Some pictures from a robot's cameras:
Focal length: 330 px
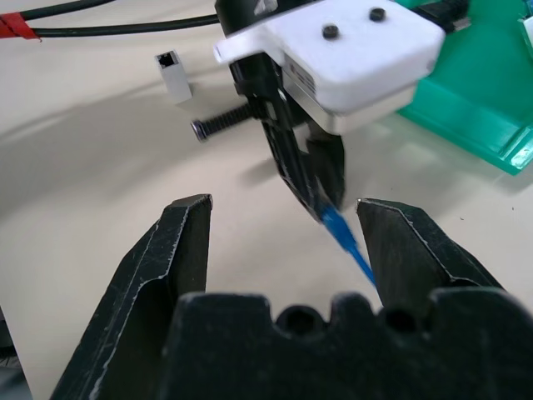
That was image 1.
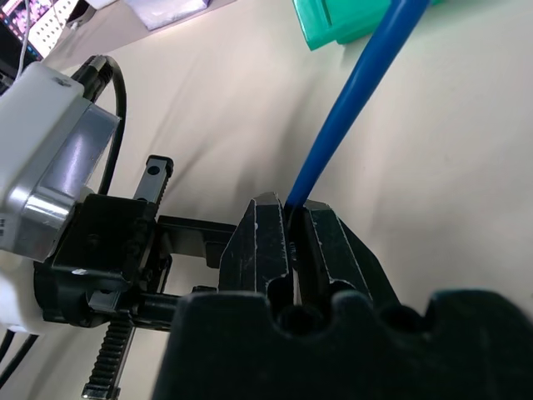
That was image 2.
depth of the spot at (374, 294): 67 millimetres.
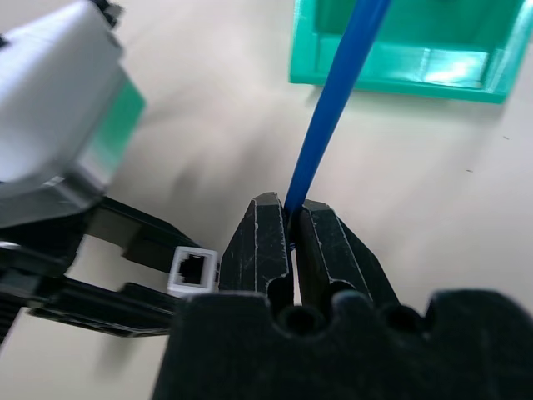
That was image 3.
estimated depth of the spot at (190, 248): 142 millimetres.
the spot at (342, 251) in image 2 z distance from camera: 75 millimetres.
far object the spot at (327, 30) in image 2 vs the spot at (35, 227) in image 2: The spot at (327, 30) in image 2.
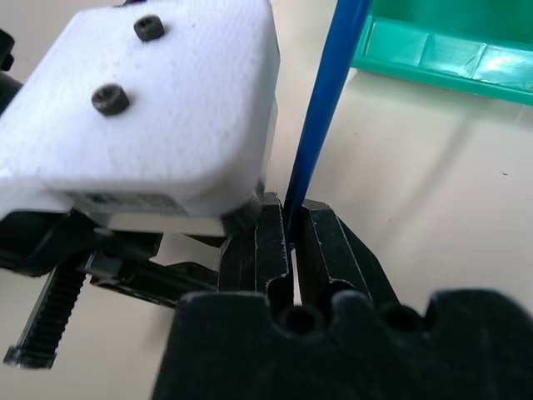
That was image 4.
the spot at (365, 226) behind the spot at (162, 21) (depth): 113 millimetres.
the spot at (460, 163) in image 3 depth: 187 millimetres.
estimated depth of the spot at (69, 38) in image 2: 557 millimetres.
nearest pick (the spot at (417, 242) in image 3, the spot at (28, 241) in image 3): The spot at (28, 241) in image 3.
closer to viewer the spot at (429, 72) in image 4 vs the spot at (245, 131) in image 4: The spot at (245, 131) in image 4.
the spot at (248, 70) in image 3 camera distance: 246 millimetres.
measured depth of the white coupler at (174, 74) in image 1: 259 millimetres.
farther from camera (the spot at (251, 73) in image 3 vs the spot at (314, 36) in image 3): The spot at (251, 73) in image 3.
